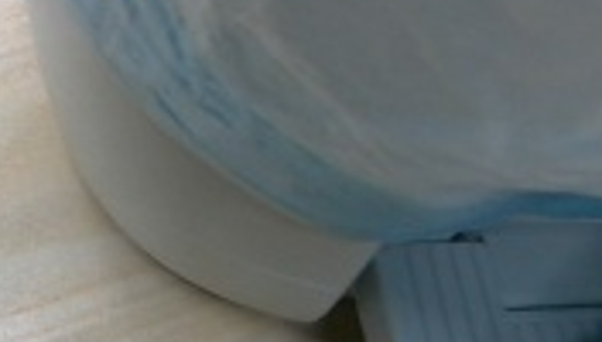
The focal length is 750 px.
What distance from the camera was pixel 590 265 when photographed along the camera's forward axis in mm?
99

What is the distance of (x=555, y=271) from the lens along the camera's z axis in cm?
9.7

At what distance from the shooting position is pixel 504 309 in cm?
9.3

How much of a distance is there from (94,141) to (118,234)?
35 mm

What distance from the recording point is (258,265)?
92mm

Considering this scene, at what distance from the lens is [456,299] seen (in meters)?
0.093

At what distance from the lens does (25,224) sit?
124 mm

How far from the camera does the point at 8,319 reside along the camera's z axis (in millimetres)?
115

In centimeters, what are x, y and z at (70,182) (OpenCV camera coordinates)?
(-4.1, 0.2, 13.0)

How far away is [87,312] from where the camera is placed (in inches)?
4.66

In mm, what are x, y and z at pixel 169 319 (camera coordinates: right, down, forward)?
(-22, 25, 121)

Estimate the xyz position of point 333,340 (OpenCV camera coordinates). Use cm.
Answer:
(0.5, 2.9, 12.6)

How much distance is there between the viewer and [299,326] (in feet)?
0.413
